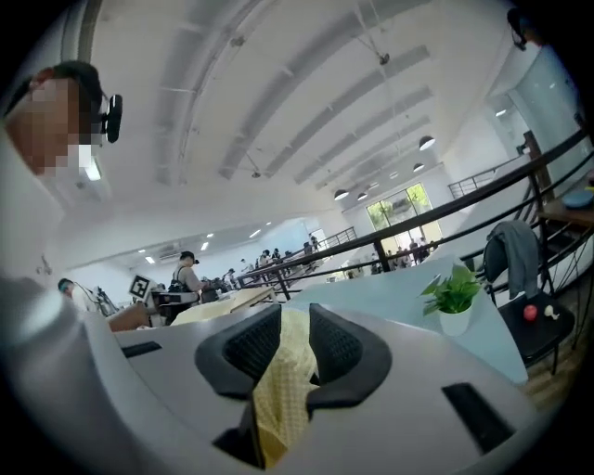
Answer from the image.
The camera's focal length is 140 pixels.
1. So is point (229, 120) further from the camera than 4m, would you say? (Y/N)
N
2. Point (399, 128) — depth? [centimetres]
354.2cm
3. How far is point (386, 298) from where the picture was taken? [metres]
0.588m
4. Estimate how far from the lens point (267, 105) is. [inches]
80.8in
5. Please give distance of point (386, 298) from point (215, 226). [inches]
134.0in
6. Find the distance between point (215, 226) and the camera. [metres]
3.050m
